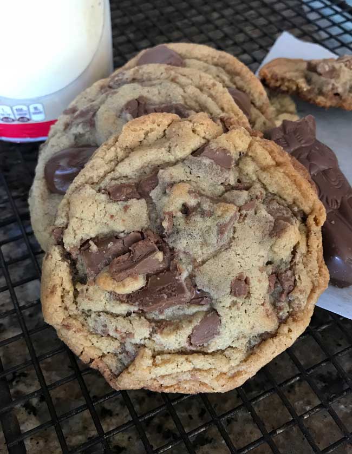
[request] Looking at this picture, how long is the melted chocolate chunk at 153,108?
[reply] About 0.026 m.
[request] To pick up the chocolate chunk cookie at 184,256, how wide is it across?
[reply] About 0.094 m.
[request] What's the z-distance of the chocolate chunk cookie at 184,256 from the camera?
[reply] About 0.244 m.
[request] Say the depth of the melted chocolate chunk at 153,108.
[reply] About 0.271 m.
